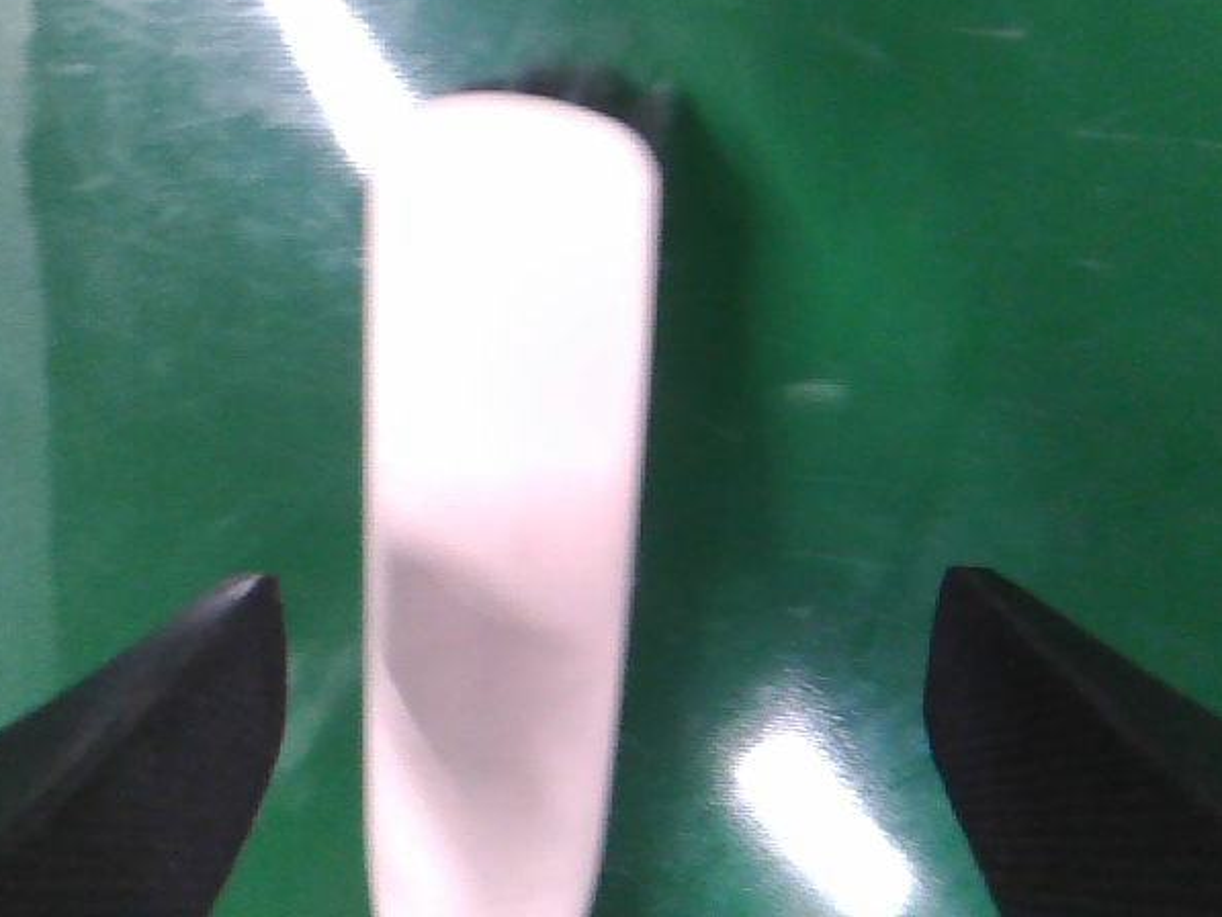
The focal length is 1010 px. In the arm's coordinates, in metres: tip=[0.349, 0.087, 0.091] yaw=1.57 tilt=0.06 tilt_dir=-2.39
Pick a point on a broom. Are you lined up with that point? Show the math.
Broom: at (508, 447)
Where the gripper would land: (614, 543)
Gap right in the image: about -0.015 m
Gap up in the image: about 0.014 m
Image right, in the arm's axes = (cos(yaw), sin(yaw)) = (cos(1.57), sin(1.57)) = (0.001, 1.000)
Image up, in the arm's axes = (-sin(yaw), cos(yaw)) = (-1.000, 0.001)
Move = gap right * image right + gap up * image up = -0.015 * (0.001, 1.000) + 0.014 * (-1.000, 0.001) = (-0.014, -0.015) m
Goal = tip + move = (0.349, 0.087) + (-0.014, -0.015) = (0.335, 0.072) m
Length of the move = sqrt((-0.014)^2 + (-0.015)^2) = 0.021 m
Lined up (within 0.02 m)? 0.021 >= 0.02, so no
